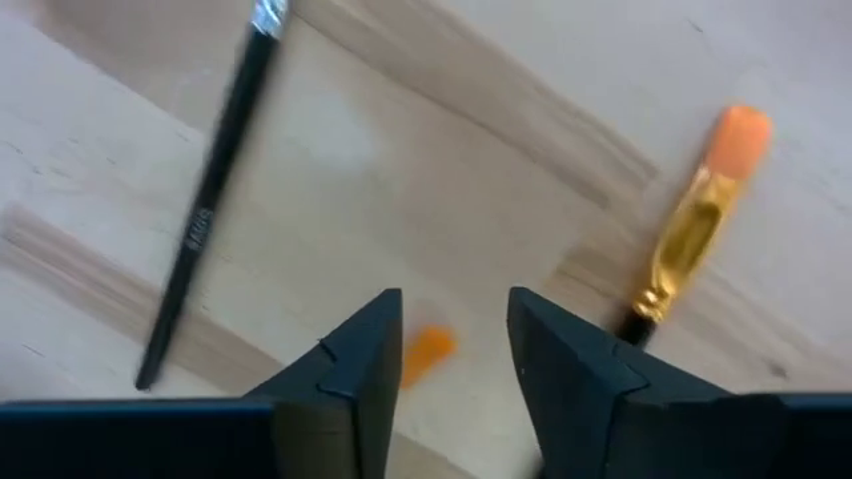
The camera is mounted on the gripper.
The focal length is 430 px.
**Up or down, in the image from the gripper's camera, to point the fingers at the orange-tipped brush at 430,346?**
Down

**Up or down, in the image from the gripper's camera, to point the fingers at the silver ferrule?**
Up

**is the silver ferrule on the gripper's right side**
No

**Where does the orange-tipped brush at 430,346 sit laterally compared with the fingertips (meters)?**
Left: 0.008 metres

